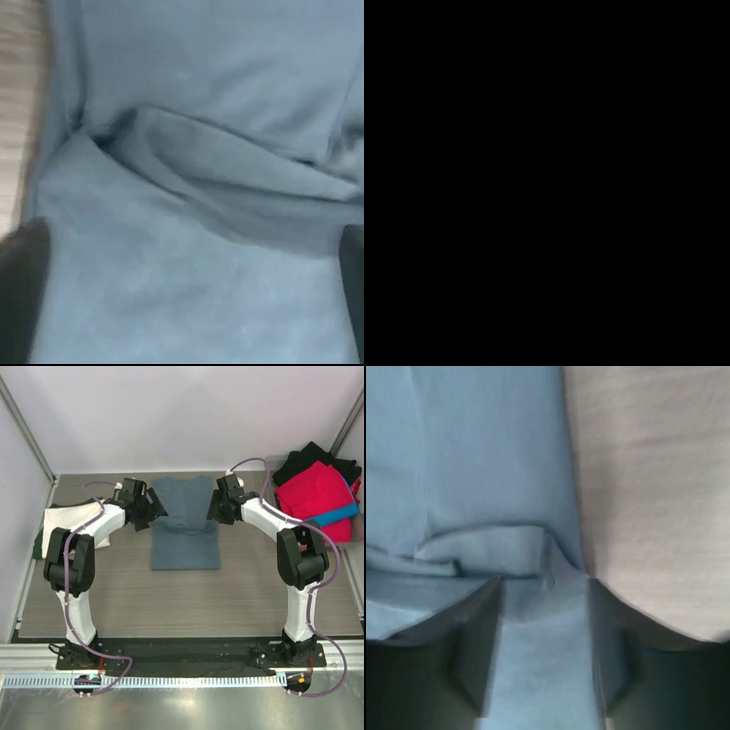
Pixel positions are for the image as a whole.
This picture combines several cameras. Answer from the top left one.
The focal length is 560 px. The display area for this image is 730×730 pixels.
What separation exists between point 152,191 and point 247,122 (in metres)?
0.050

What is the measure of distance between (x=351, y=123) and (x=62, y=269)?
147mm

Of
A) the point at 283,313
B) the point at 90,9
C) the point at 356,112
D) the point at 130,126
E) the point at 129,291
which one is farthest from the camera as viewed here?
the point at 283,313

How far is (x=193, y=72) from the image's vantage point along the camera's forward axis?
213 millimetres

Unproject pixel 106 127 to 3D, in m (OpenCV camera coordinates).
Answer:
(-0.027, -0.020, 0.205)

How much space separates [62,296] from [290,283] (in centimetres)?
11.3

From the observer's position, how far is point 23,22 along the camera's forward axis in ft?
0.586

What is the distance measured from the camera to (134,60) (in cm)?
20.0

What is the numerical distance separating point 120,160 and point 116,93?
2.6 centimetres

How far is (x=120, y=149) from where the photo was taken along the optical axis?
210 millimetres

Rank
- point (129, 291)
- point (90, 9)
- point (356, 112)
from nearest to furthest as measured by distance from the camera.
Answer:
point (90, 9) → point (129, 291) → point (356, 112)

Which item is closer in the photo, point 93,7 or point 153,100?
point 93,7

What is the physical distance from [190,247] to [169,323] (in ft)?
0.113

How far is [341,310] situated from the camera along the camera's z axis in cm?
30.7

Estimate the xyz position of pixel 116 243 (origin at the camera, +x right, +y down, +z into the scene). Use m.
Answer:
(-0.026, 0.024, 0.224)

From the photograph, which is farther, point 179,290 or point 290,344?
point 290,344

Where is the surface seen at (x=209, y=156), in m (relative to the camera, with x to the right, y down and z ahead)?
(0.011, -0.011, 0.231)

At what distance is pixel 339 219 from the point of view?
10.99 inches

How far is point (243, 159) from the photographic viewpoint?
0.787ft

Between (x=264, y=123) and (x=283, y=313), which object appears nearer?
(x=264, y=123)

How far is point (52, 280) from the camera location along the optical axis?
0.216m

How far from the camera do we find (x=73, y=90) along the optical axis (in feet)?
0.636

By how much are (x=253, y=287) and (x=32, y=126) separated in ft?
0.430
